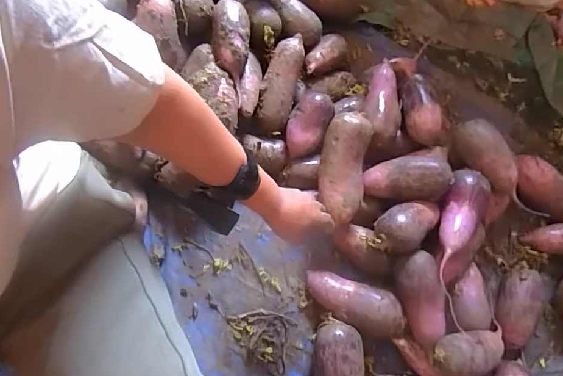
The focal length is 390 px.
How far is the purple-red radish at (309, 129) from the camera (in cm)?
72.3
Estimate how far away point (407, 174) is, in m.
0.65
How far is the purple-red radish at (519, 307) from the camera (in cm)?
67.5
